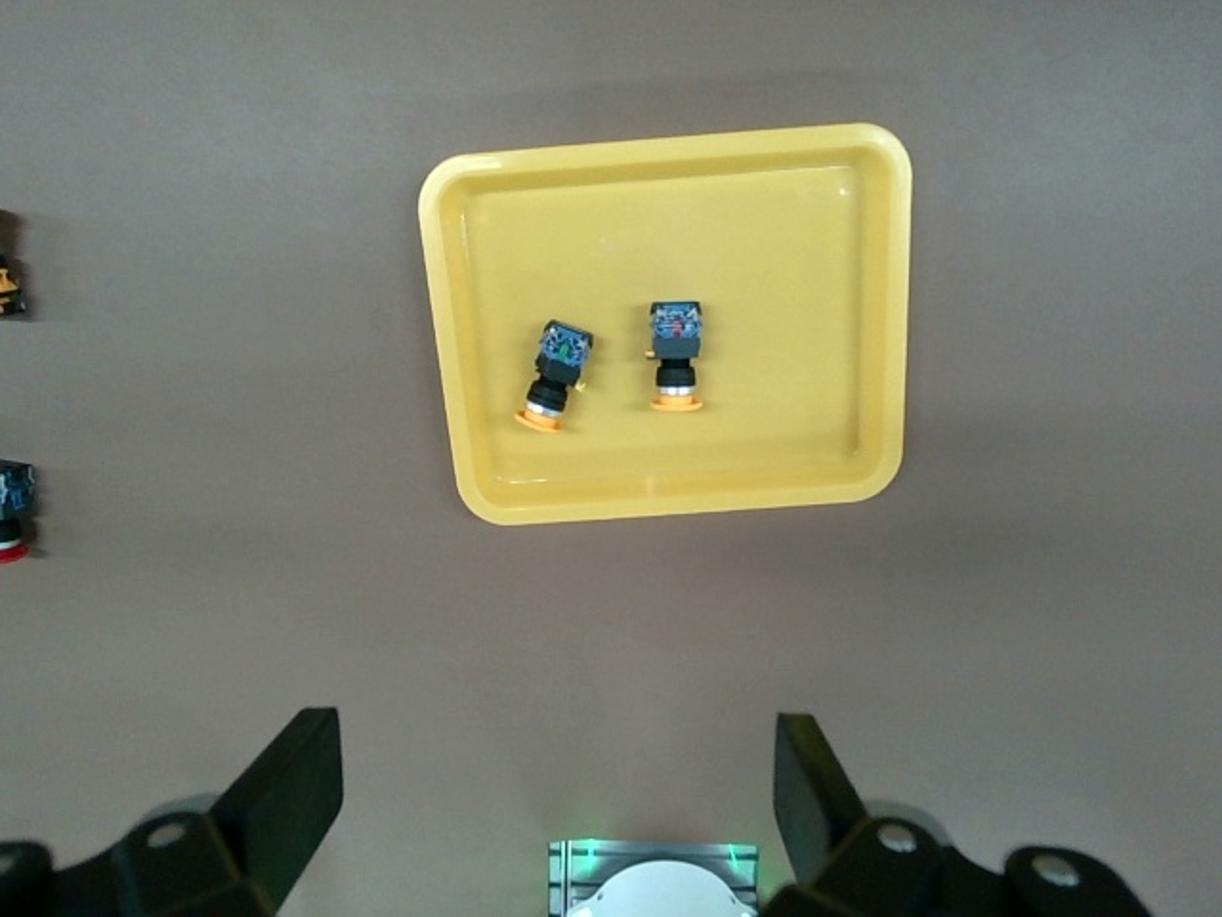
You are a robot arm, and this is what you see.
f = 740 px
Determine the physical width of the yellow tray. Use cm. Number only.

33.6

